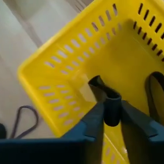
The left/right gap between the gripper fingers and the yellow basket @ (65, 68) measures 4.3 cm to the left.
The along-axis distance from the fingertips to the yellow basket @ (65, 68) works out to 4.2 cm.
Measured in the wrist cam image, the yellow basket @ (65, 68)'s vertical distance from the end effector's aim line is 1.8 cm up.
